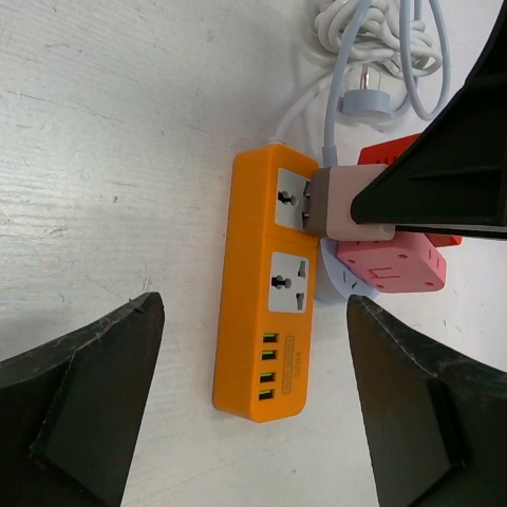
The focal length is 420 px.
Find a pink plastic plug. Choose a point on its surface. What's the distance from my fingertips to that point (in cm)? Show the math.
Where the fingertips would meet: pixel (253, 304), depth ≈ 14.9 cm
Pink plastic plug: pixel (399, 264), depth ≈ 25.7 cm
Ahead = object depth - fingertip depth = 25.7 - 14.9 = 10.8 cm
Right of the fingertips ≈ 8.7 cm
Down from the fingertips ≈ -1.2 cm
Total distance = sqrt(ahead^2 + right^2 + down^2) = sqrt(10.8^2 + 8.7^2 + (-1.2)^2) = 13.9 cm
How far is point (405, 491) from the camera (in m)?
0.09
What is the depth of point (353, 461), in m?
0.34
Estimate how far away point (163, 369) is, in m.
0.22
